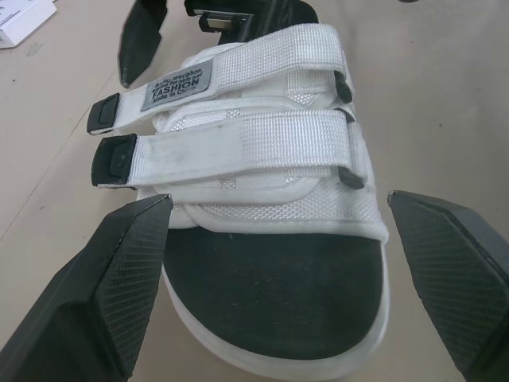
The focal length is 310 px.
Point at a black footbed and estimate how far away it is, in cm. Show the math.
Pixel: (281, 296)
Edge pixels: (174, 289), (379, 300)
Size in the image = sqrt((379 - 174)**2 + (300 - 289)**2) = 205 px
Physical size ~ 7.1 cm
Distance = focal length * physical size / size in the image = 310 * 7.1 / 205 = 10.7 cm
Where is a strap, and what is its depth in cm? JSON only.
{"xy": [301, 138], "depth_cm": 10.8}
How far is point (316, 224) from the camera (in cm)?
10.5
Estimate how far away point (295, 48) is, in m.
0.123
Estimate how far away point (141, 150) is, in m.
0.129
